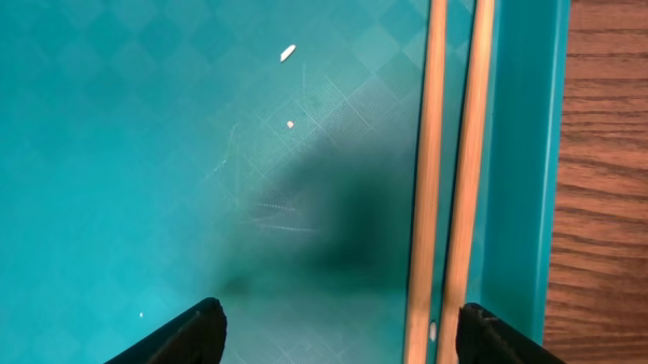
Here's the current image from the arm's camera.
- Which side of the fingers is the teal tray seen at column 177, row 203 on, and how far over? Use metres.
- 0.056 m left.
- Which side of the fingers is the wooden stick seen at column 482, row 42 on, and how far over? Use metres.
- 0.046 m right.
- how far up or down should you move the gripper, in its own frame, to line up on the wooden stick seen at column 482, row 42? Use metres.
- 0.067 m up.
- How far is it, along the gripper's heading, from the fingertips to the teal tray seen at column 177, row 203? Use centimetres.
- Approx. 3.6 cm.
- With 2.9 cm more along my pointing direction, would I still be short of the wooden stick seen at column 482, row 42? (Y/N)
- Y.
